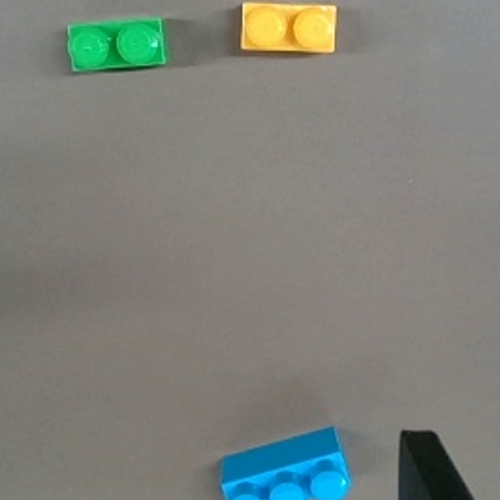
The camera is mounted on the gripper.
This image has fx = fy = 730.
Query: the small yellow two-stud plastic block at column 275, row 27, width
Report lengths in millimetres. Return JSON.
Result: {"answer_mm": 31}
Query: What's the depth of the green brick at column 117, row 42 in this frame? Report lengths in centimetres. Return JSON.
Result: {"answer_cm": 47.0}
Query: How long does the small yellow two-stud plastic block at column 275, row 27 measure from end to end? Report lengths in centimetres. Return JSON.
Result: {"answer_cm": 6.0}
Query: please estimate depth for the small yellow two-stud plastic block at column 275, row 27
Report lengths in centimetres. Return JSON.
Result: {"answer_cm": 47.6}
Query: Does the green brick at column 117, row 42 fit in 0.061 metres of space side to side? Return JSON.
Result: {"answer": true}
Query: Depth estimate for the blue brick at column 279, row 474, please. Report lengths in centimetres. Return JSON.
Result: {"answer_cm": 54.2}
